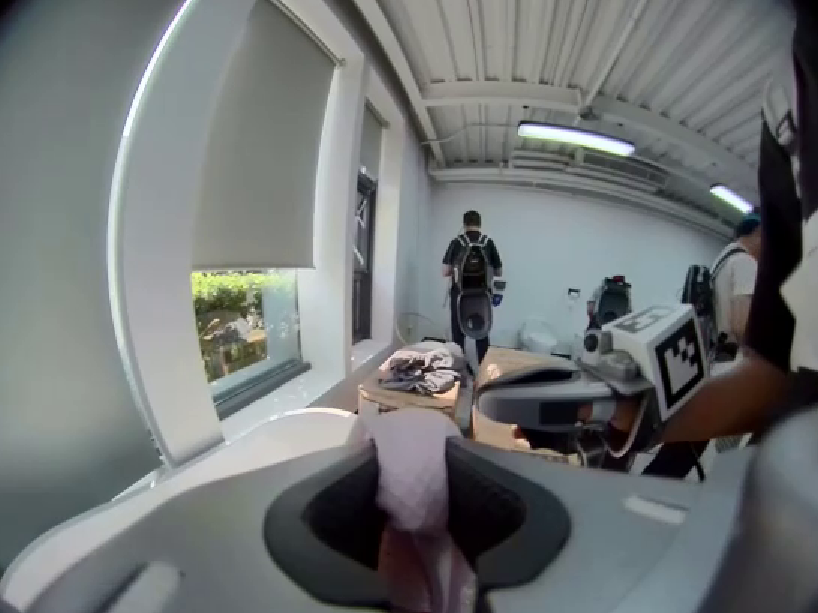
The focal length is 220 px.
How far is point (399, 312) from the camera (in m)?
2.27
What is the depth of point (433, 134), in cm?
195.1
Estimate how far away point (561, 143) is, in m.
1.89
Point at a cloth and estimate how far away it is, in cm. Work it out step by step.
Pixel: (433, 370)
Endpoints: (388, 369), (459, 369)
Size in the image = 459 − 388 = 71 px
True size ≈ 39.7 cm
Depth = focal length × true size ÷ size in the image = 220 × 39.7 ÷ 71 = 123.0 cm
